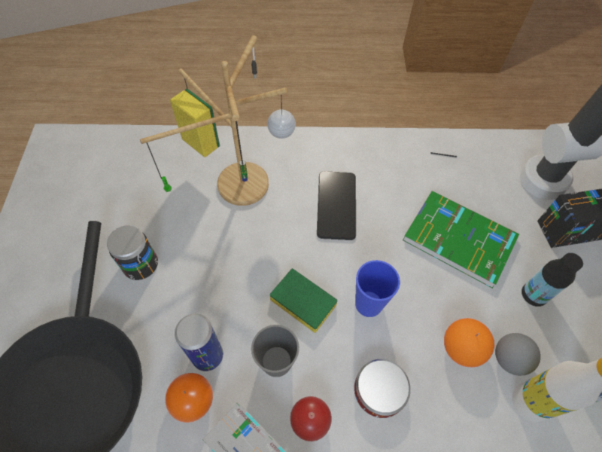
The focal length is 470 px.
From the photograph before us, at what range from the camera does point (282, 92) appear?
0.721 metres

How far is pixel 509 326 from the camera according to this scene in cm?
80.9

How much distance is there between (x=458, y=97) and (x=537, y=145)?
1.456 m

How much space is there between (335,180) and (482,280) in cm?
33.9

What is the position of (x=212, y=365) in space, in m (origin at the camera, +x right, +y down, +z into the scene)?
(-0.141, 0.222, 0.743)

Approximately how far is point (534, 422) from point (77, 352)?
743 mm

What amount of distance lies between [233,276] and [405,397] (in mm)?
358

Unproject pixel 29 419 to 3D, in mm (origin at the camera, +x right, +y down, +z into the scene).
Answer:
(-418, 297, 718)

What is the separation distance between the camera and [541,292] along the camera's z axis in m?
0.788

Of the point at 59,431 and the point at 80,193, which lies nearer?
the point at 59,431

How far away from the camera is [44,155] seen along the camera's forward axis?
3.228 feet

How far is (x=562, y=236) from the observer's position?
0.849m

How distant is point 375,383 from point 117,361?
41.8 centimetres

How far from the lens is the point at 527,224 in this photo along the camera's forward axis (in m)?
0.915

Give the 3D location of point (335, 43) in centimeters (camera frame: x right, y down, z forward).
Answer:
(19.2, -100.3, 256.3)

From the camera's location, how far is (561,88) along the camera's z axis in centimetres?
241.1

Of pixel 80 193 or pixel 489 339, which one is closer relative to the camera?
pixel 489 339

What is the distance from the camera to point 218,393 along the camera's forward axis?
2.446 feet

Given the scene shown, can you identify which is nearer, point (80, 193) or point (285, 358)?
point (285, 358)

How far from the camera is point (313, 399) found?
69.6 centimetres

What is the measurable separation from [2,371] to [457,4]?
2202 millimetres
